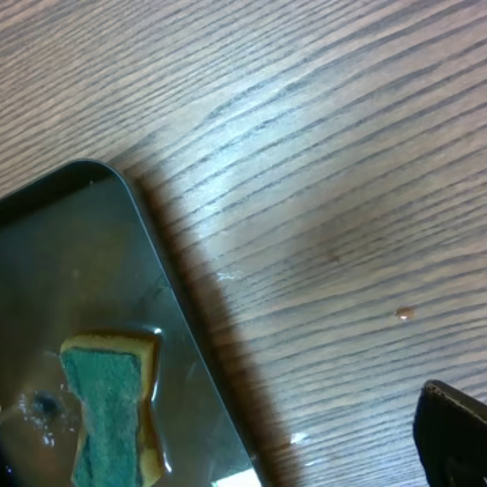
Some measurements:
Which direction and how far sideways to align the fingertips with the sponge? Report lengths in centimeters.
left by 5.4 cm

How far in front of the tool tip does the sponge sit along the gripper's axis, ignoring sideways offset? Report lengths in centimeters.
roughly 12.7 cm

